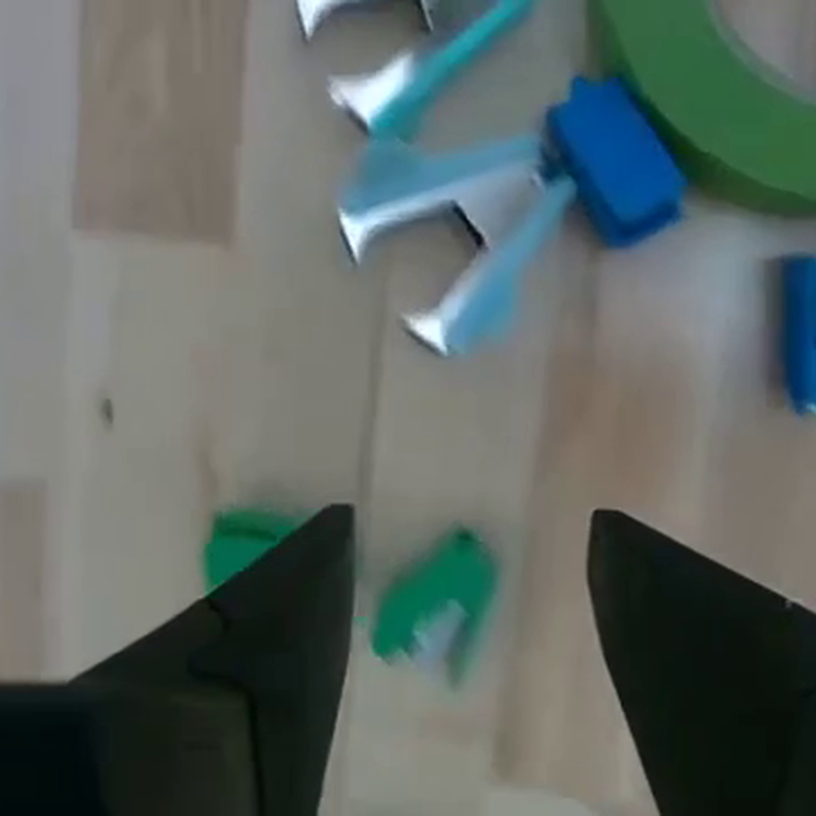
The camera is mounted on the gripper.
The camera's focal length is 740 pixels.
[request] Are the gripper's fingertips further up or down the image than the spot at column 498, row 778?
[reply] Up
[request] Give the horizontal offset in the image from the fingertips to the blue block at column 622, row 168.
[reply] Right 3.7 centimetres
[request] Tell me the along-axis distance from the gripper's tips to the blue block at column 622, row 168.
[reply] 7.6 centimetres
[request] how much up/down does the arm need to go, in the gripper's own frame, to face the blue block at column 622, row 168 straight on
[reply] Up 4.9 centimetres
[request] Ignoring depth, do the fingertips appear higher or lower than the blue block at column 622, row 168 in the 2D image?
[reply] Lower
